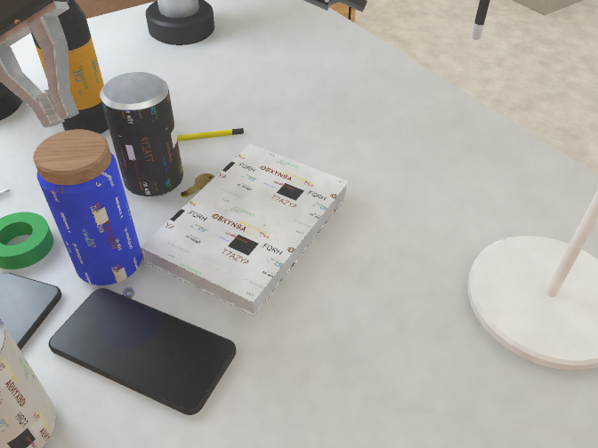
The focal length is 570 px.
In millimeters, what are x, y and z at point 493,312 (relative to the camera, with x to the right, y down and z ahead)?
(178, 81, 518)

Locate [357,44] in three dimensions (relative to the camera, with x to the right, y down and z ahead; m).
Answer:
(0.091, -0.279, 0.888)

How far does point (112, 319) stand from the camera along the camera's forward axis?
1.695 ft

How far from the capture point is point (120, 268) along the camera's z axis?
1.771 ft

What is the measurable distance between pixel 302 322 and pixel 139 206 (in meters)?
0.232

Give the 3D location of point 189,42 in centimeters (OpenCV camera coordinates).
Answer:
(-16.5, -27.6, 87.3)

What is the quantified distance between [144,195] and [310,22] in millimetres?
465

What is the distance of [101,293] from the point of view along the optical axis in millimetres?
537

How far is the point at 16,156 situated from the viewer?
68.6 centimetres

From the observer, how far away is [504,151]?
2.319 feet

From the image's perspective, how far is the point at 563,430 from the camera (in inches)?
17.89

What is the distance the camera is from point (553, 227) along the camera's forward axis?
615 millimetres

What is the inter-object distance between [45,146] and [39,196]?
0.187 m

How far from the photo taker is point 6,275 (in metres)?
0.551

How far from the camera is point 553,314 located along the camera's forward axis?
51.7cm

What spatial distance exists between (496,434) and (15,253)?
46.2 cm

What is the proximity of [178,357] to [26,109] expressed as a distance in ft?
1.467
